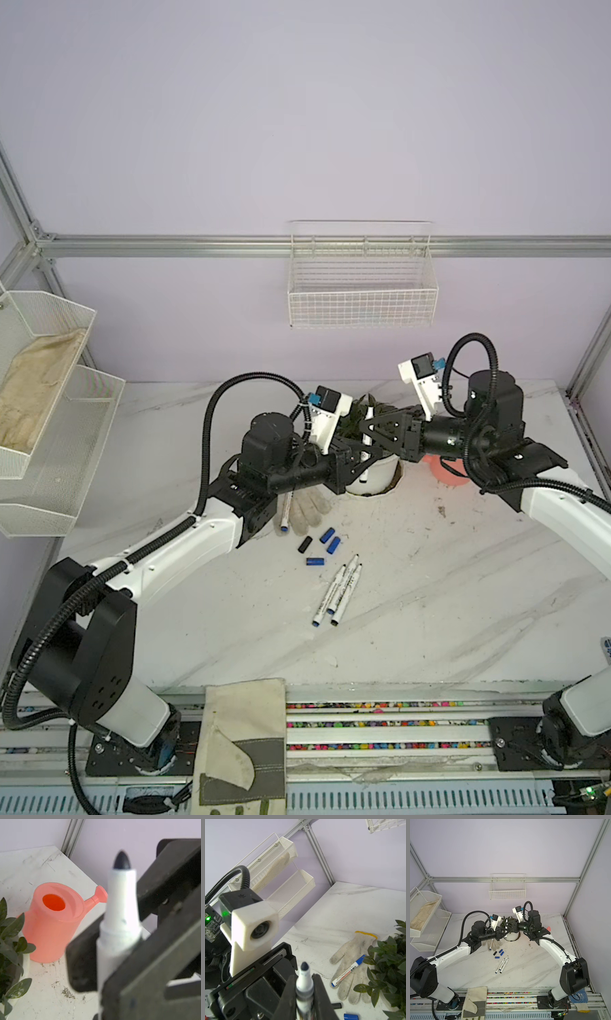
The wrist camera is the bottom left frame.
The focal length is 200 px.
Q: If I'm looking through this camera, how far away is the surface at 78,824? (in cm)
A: 69.2 centimetres.
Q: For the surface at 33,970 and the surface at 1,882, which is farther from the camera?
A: The surface at 1,882.
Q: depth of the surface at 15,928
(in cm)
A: 18.9 centimetres.
